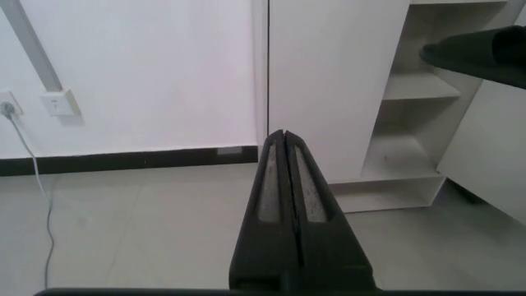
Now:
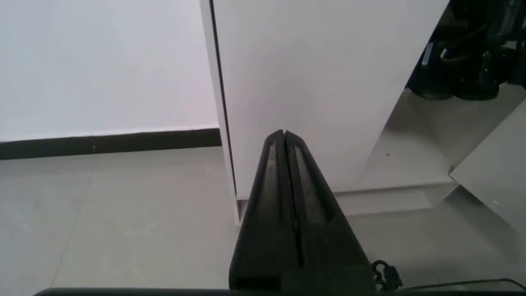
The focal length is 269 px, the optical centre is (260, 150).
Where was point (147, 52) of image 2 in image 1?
[200, 84]
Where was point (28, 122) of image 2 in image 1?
[99, 140]
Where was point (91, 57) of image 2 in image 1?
[160, 89]
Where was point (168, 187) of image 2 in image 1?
[205, 192]
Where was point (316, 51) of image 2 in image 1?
[326, 67]
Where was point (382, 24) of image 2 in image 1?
[363, 51]
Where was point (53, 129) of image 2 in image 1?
[117, 146]
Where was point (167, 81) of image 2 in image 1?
[211, 107]
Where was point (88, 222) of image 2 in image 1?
[141, 218]
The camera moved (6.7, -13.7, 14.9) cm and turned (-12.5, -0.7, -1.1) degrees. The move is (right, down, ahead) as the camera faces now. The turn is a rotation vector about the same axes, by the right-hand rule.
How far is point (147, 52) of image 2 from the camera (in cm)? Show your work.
Same point in image 1: (200, 84)
Lens distortion: small
With the camera's turn undone = (200, 84) rotated by (12.5, 0.7, 1.1) degrees = (201, 16)
Parallax in x = 201 − 147 = 54 px
Pixels from centre = 201 − 260 = -59 px
Depth = (focal length × move right − pixels from centre × move ahead) ÷ parallax = (269 × 6.7 − (-59) × 14.9) ÷ 54 = (1802.3 − (-879.1)) ÷ 54 = 2681.4 ÷ 54 = 49.7 cm
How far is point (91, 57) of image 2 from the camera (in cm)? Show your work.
Same point in image 1: (160, 89)
Lens distortion: small
With the camera's turn undone = (160, 89) rotated by (12.5, 0.7, 1.1) degrees = (158, 21)
Parallax in x = 158 − 91 = 67 px
Pixels from centre = 158 − 260 = -102 px
Depth = (focal length × move right − pixels from centre × move ahead) ÷ parallax = (269 × 6.7 − (-102) × 14.9) ÷ 67 = (1802.3 − (-1519.8)) ÷ 67 = 3322.1 ÷ 67 = 49.6 cm
